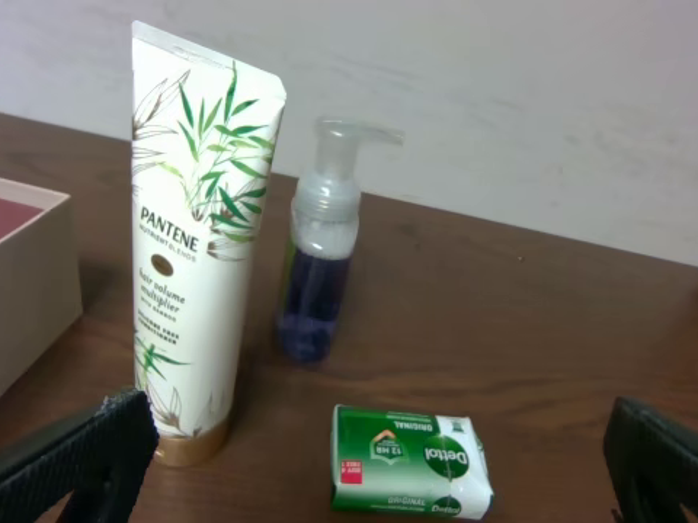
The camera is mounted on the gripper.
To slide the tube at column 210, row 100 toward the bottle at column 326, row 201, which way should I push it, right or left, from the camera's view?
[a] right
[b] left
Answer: a
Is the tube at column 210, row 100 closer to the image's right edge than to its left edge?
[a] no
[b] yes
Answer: a
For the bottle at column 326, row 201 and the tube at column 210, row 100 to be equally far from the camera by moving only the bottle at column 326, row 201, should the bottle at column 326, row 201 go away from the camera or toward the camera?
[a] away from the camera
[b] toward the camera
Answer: b
